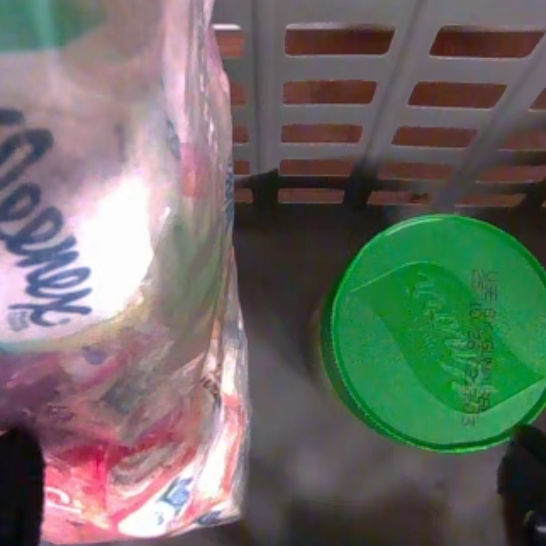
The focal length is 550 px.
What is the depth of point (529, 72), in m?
0.148
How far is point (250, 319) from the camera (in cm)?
23.3
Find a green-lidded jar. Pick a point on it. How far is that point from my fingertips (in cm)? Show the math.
Where the fingertips would meet: at (288, 459), depth ≈ 9.5 cm
Green-lidded jar: at (440, 324), depth ≈ 14.7 cm
Ahead = object depth - fingertip depth = 14.7 - 9.5 = 5.2 cm
Right of the fingertips ≈ 4.0 cm
Down from the fingertips ≈ -1.8 cm
Straight-line distance = √(ahead² + right² + down²) = √(5.2² + 4.0² + (-1.8)²) = 6.8 cm
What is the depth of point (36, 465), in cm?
8.9
